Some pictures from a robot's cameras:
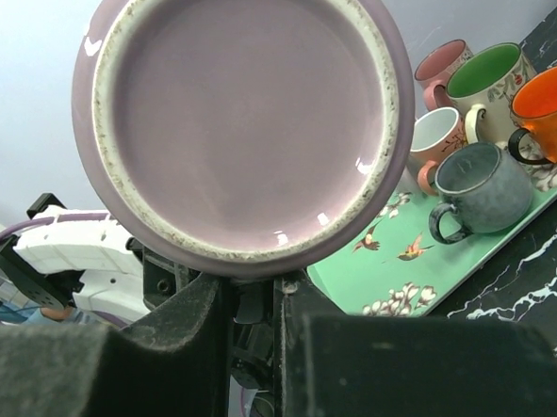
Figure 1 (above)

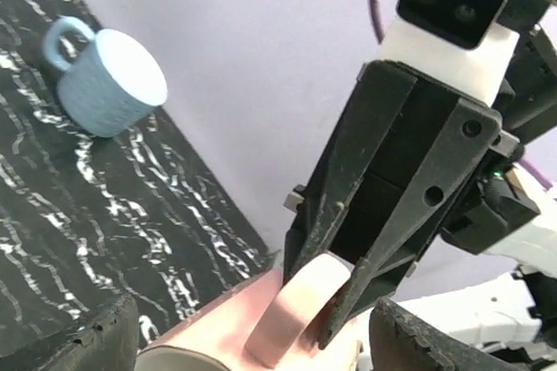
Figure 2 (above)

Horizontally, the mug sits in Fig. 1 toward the right.
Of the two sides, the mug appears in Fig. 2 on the left.
